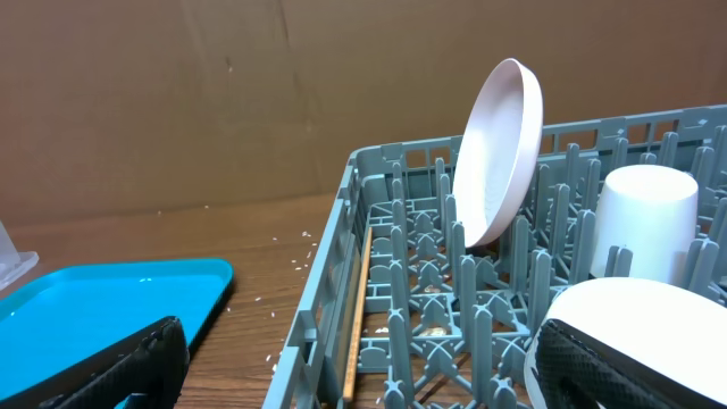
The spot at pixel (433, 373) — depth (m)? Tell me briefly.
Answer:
Relative to the camera, the spot at pixel (433, 373) sits at a depth of 0.276 meters.
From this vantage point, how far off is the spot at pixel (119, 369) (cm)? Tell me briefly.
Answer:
The spot at pixel (119, 369) is at a depth of 6.9 centimeters.
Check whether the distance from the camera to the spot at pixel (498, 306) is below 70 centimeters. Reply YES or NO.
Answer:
YES
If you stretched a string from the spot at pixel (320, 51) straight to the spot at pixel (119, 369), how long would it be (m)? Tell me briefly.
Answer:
distance from the spot at pixel (320, 51) to the spot at pixel (119, 369) is roughly 0.540 meters
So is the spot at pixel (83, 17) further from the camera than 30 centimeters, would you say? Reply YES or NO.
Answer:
YES
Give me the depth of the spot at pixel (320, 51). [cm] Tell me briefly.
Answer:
The spot at pixel (320, 51) appears at a camera distance of 54.5 centimeters.
